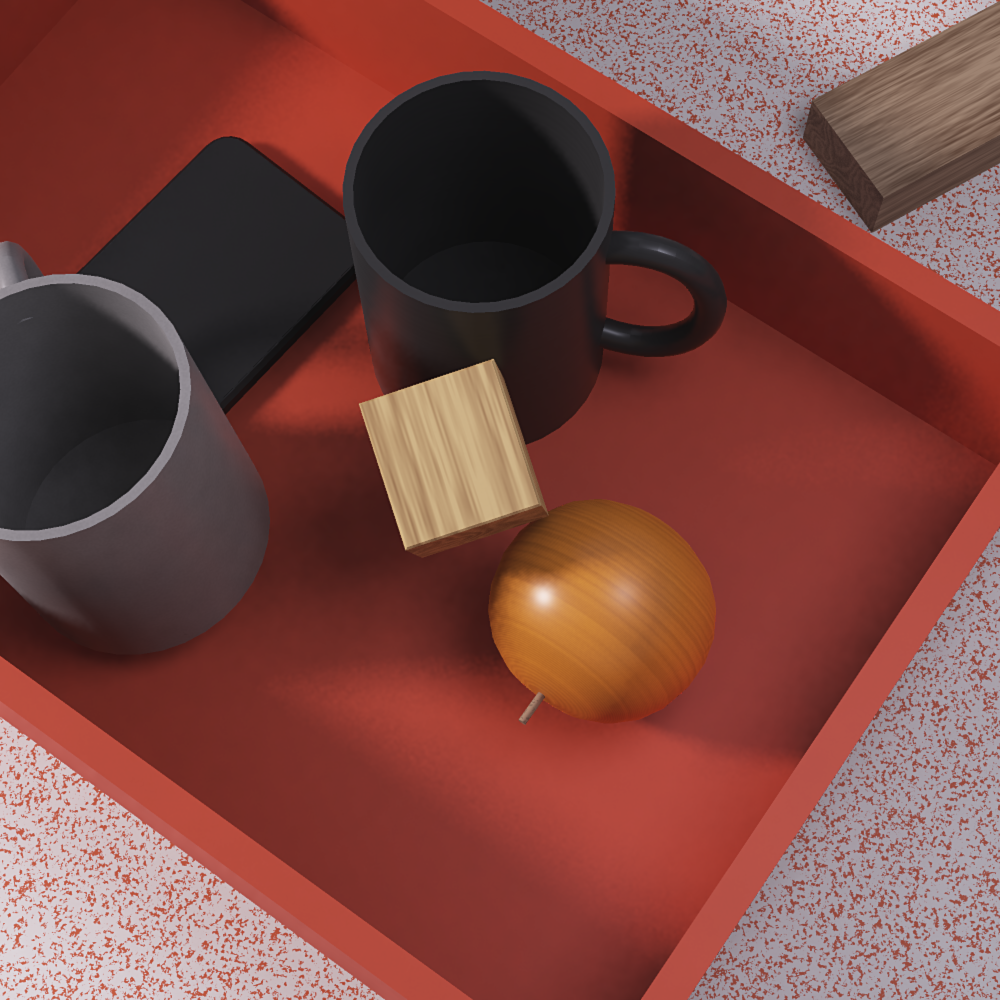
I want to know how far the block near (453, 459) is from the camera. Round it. 55 cm
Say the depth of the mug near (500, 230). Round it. 67 cm
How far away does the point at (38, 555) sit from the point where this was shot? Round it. 54 cm
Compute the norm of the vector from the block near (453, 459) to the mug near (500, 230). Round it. 14 cm
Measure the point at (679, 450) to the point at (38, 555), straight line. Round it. 22 cm
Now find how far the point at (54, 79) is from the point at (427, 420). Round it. 24 cm
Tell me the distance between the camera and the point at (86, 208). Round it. 69 cm
